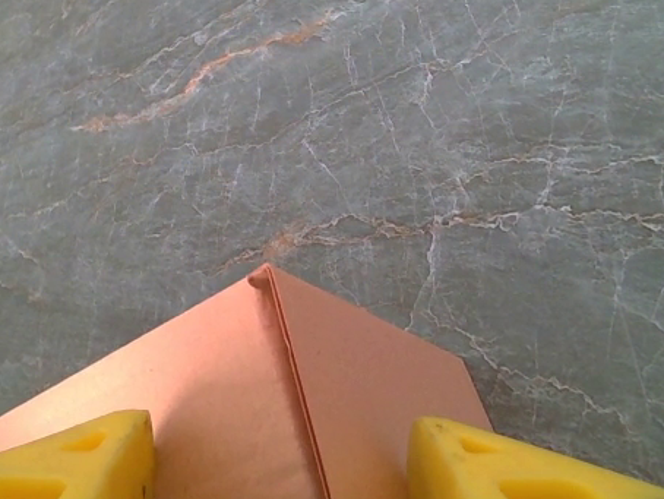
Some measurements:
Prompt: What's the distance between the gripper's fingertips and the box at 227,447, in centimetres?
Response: approximately 1.1 centimetres

